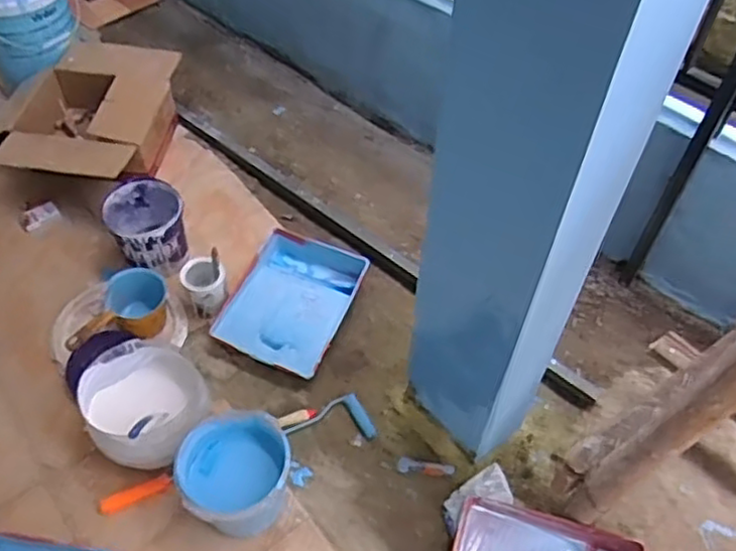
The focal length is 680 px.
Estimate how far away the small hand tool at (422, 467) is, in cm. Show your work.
Edges: (396, 464), (455, 470)
True size parallel to the image plane ≈ 13.3 cm
Size in pixels = √((455 - 396)² + (470 - 464)²) = 59 px
Distance from the camera = focal length × true size / size in pixels = 680 × 13.3 / 59 = 153.3 cm
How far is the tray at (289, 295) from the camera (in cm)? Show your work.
Edges: (323, 241), (259, 362)
True size parallel to the image plane ≈ 35.2 cm
Size in pixels = √((323 - 259)² + (362 - 241)²) = 137 px
Distance from the camera = focal length × true size / size in pixels = 680 × 35.2 / 137 = 174.7 cm
